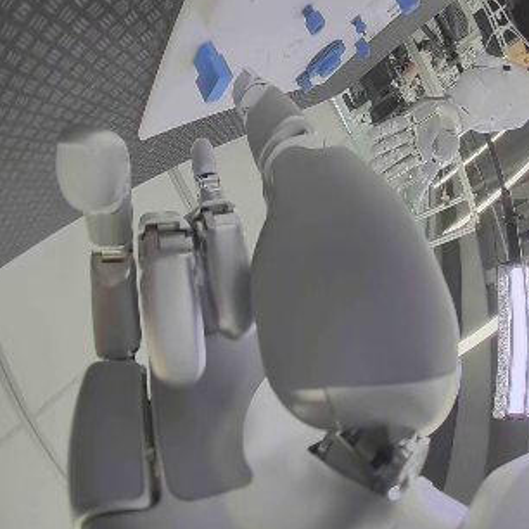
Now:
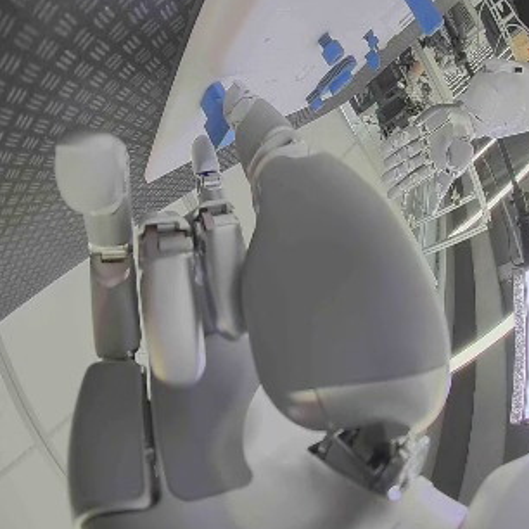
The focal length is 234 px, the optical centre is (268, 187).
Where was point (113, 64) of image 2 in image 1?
[93, 12]
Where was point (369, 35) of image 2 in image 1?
[356, 20]
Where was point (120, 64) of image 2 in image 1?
[100, 13]
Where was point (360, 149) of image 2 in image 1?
[351, 145]
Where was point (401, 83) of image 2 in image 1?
[396, 83]
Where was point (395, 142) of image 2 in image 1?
[382, 131]
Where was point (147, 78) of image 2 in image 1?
[126, 31]
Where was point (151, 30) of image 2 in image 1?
out of view
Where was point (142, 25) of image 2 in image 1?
out of view
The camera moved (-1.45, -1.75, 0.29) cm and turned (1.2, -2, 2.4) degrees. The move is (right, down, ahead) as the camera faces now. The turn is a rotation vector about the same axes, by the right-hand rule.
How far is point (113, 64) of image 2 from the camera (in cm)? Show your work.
In image 1: (93, 12)
Lens distortion: too large to triangulate
Depth: about 7.6 cm
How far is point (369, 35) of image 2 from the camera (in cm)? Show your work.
In image 1: (356, 20)
Lens distortion: too large to triangulate
Depth: about 22.9 cm
